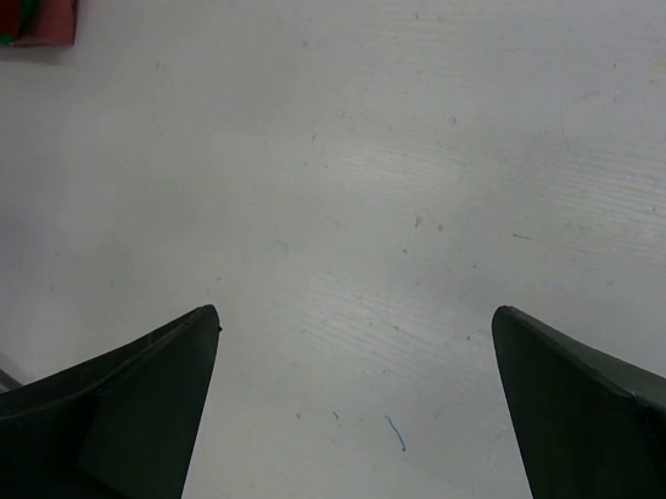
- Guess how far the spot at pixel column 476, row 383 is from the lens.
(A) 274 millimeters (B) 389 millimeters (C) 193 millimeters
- A
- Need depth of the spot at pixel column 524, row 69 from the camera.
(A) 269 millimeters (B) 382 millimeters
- A
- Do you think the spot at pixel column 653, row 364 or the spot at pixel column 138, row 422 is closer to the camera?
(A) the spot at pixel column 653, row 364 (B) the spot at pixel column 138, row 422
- B
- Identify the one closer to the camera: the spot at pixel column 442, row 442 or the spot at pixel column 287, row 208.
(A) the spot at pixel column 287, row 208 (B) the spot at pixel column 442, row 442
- B
